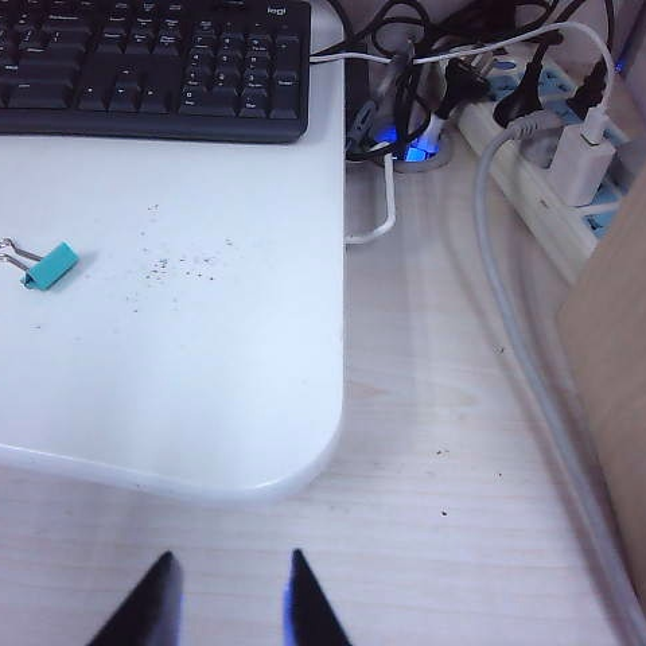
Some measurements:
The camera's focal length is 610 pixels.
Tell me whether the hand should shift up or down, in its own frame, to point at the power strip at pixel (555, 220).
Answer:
down
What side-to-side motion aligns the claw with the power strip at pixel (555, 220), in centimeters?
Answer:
right: 17.3 cm
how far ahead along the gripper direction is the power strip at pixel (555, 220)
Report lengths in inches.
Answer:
12.6 in
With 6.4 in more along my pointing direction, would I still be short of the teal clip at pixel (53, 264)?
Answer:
yes
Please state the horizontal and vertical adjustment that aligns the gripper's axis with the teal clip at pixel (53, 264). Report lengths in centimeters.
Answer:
left: 11.8 cm / down: 5.6 cm
